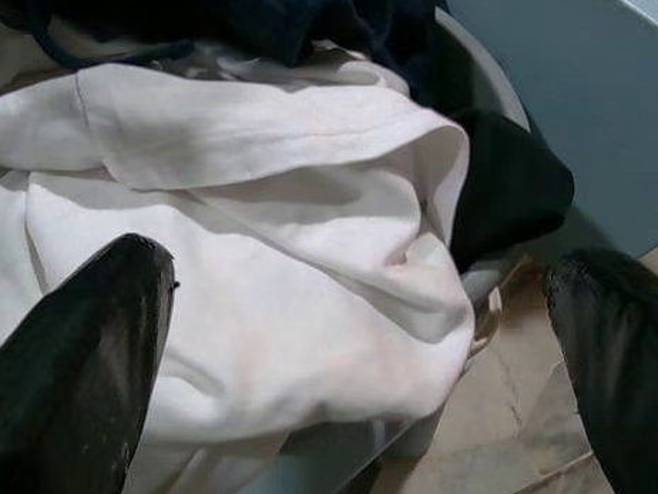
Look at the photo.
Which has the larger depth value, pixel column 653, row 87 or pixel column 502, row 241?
pixel column 653, row 87
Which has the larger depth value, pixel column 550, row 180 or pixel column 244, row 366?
pixel column 550, row 180
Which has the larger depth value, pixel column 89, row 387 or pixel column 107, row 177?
pixel column 107, row 177
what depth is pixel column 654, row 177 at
34.7cm
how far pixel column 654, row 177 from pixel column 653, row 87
5.4cm
